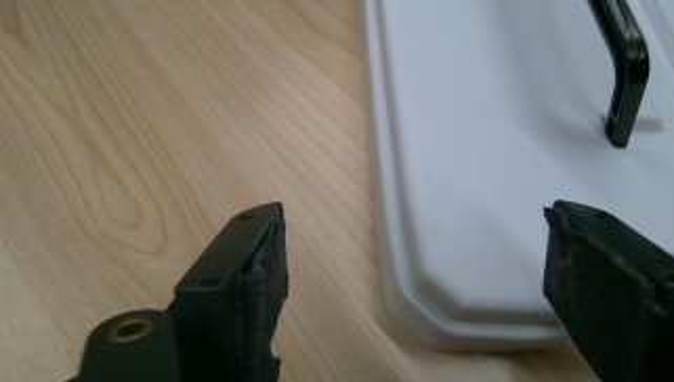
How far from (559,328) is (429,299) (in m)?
0.04

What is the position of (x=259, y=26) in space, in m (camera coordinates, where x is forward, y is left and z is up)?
(0.215, 0.035, 0.076)

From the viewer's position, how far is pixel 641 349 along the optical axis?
0.07 metres

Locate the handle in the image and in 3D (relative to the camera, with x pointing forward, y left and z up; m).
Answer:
(614, 45), at (0.141, -0.090, 0.047)

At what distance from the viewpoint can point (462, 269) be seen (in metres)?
0.13

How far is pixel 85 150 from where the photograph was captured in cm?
17.3

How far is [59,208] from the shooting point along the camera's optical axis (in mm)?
161

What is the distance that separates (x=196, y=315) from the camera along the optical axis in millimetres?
70

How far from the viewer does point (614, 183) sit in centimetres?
15.3

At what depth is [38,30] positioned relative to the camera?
0.20 meters

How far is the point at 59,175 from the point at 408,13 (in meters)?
0.14

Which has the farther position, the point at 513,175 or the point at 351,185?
the point at 351,185

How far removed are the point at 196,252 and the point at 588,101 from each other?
158 mm

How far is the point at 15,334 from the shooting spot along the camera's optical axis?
14.0 centimetres

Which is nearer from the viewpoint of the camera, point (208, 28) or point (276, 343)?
point (276, 343)

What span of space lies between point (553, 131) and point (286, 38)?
124 millimetres

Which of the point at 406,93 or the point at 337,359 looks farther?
the point at 406,93

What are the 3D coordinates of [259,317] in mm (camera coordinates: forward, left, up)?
(77, 13, -21)
